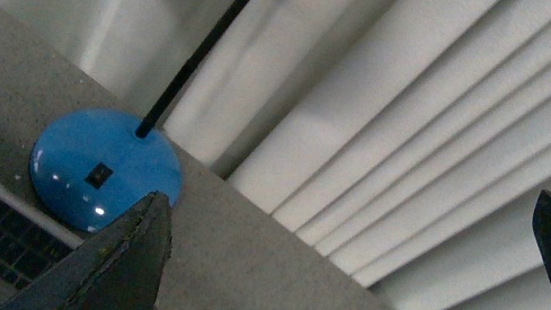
**How far left or right of the fingertips is the laptop (cm)?**
left: 24.1

**how far up or down should you move the gripper, in its own frame, to line up on the laptop (cm)?**
down: 19.0

**Give me the depth of the laptop. I need it in cm. Digits only.**
33.9

